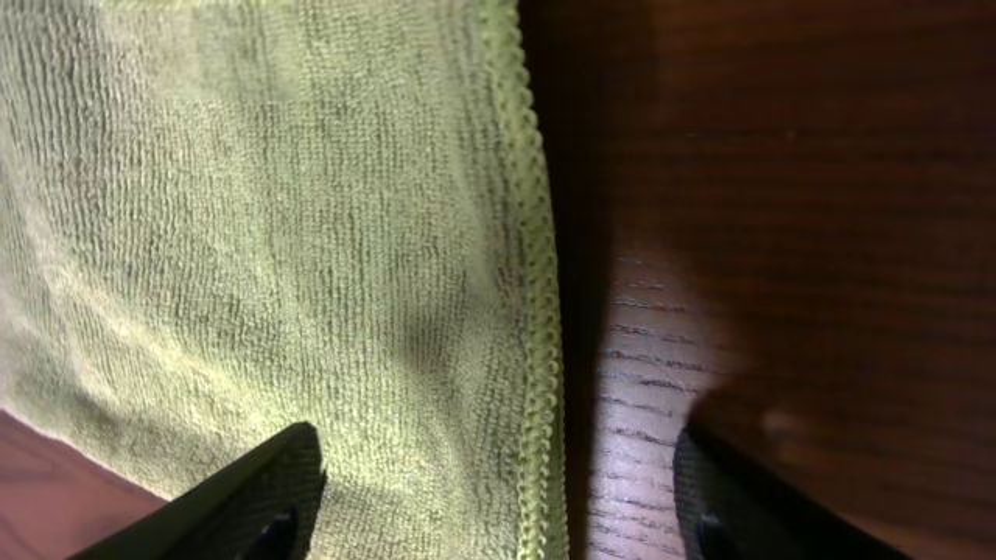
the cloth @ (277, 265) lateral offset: left by 51 millimetres
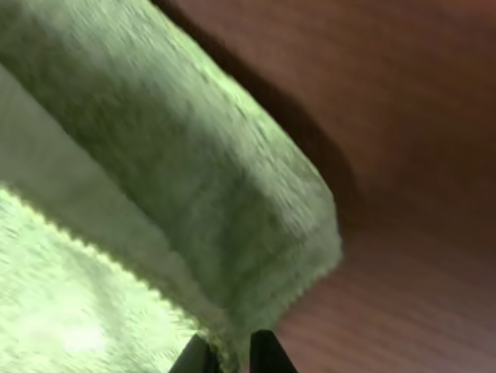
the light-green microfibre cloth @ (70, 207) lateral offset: left by 43 millimetres
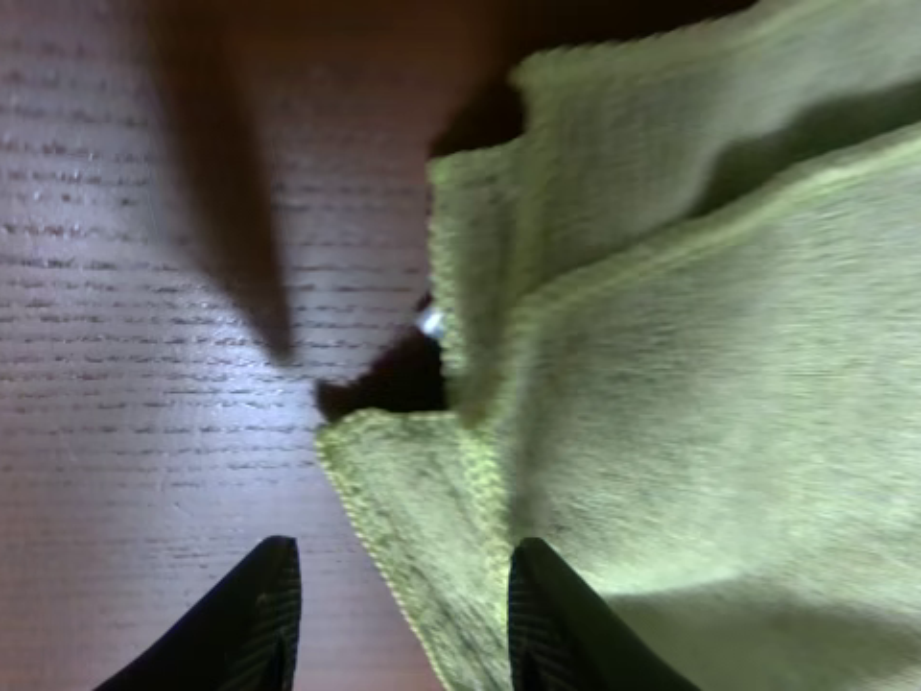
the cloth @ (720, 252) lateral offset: right by 52 millimetres
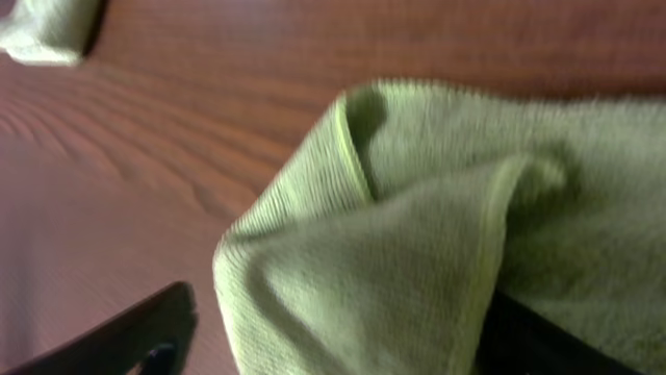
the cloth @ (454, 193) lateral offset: right by 35 millimetres
